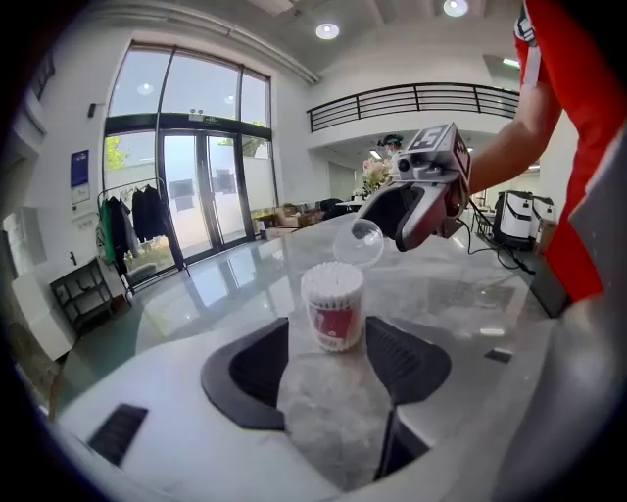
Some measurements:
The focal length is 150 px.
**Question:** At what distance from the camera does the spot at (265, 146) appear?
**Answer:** Around 2.88m.

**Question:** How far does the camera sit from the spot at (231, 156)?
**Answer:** Around 2.35m.

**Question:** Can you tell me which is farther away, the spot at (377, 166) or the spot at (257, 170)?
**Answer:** The spot at (257, 170).

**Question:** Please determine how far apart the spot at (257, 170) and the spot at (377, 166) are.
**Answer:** Around 3.08m.

